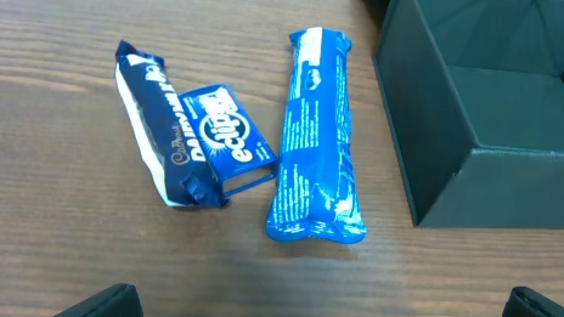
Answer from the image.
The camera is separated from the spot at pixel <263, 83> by 327 millimetres.
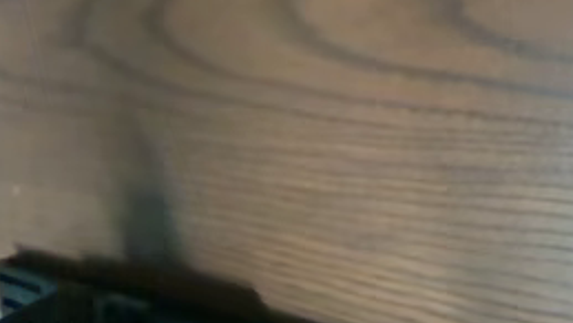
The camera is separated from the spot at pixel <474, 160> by 291 millimetres.
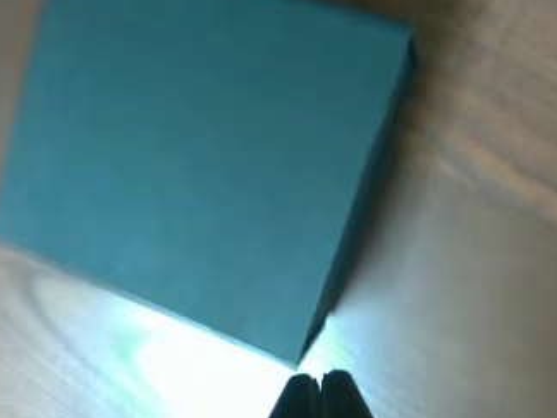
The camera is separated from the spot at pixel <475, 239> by 344 millimetres.
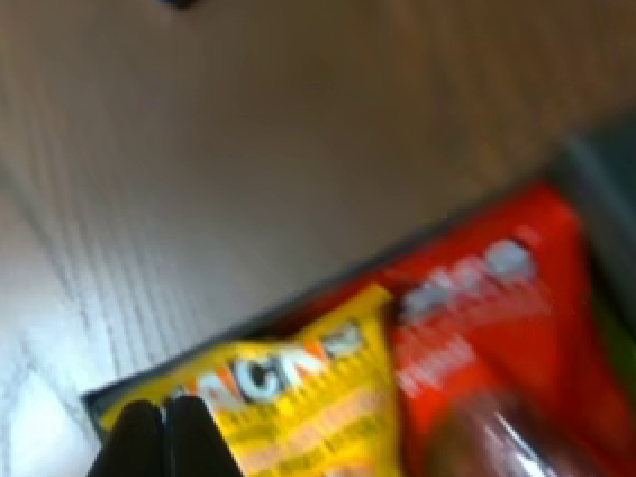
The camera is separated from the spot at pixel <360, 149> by 327 millimetres.
